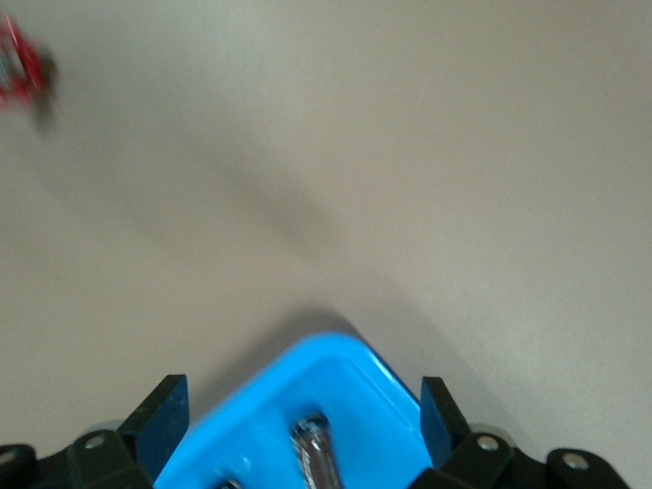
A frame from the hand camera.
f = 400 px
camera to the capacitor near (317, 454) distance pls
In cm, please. About 27.2 cm from the camera.
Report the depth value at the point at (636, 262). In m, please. The point at (636, 262) sits about 0.273 m away.
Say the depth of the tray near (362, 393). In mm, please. Somewhere near 290 mm.
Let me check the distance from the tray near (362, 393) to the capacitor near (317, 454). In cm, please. Looks like 5.2 cm.
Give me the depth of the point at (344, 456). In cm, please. Roughly 29.8 cm.
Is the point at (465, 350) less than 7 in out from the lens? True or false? false
